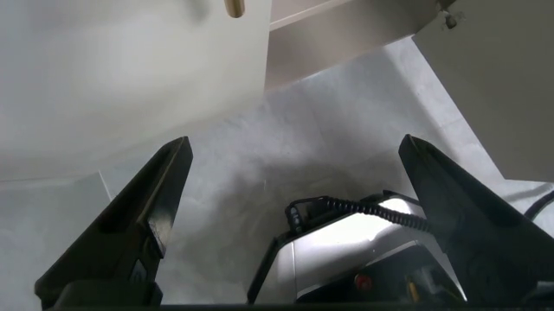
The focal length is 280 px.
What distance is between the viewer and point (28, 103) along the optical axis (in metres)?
0.205

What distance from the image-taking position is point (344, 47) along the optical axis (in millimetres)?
626

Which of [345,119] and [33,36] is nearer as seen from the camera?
[33,36]

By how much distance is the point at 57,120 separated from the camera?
10.16 inches

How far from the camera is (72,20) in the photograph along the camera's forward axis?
14.4 cm

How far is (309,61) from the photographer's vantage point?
620 millimetres

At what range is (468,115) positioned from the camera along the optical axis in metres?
0.624

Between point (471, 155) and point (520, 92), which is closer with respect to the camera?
point (520, 92)

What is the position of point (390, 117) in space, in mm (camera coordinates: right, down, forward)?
(309, -110, 754)

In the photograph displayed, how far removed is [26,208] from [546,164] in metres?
0.932

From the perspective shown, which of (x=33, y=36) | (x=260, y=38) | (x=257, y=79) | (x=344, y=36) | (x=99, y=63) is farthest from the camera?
(x=344, y=36)

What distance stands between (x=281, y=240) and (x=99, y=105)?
36.0cm

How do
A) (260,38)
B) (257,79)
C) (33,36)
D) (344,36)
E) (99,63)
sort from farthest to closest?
(344,36) → (257,79) → (260,38) → (99,63) → (33,36)

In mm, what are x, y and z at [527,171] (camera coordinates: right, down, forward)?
(513, 26, 565)

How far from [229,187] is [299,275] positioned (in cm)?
30.5

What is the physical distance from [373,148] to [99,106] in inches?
25.32

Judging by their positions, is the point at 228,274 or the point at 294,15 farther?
the point at 228,274

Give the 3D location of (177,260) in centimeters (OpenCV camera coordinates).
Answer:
(-24.9, 25.8, 70.9)

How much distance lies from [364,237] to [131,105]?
16.78 inches

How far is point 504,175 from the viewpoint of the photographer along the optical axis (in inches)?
24.59

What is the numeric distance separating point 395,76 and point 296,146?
331mm

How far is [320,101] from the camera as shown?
0.747 metres

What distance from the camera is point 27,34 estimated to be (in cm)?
14.0
